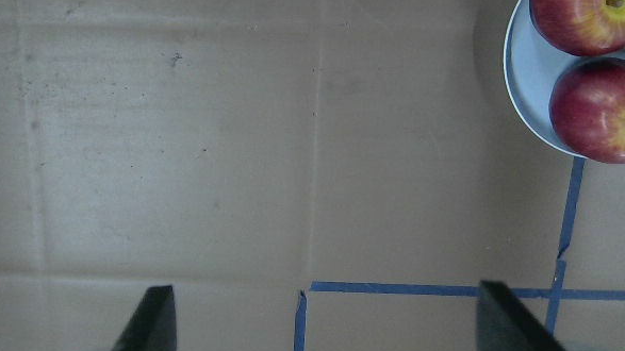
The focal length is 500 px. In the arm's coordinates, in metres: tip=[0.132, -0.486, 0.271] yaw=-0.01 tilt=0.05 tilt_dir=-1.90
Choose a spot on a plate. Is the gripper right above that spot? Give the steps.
Plate: pixel (533, 64)
Where the gripper would land: (305, 135)
Offset right in the image ≈ 0.190 m
Offset up in the image ≈ 0.057 m
Image right, in the arm's axes = (cos(yaw), sin(yaw)) = (cos(-0.01), sin(-0.01)) = (1.000, -0.010)
Image up, in the arm's axes = (-sin(yaw), cos(yaw)) = (0.010, 1.000)
Move = offset right * image right + offset up * image up = 0.190 * (1.000, -0.010) + 0.057 * (0.010, 1.000) = (0.191, 0.055) m
Target = tip + move = (0.132, -0.486) + (0.191, 0.055) = (0.323, -0.431) m
Length of the move = sqrt(0.191^2 + 0.055^2) = 0.199 m
Lined up (within 0.02 m)? 0.199 >= 0.02, so no
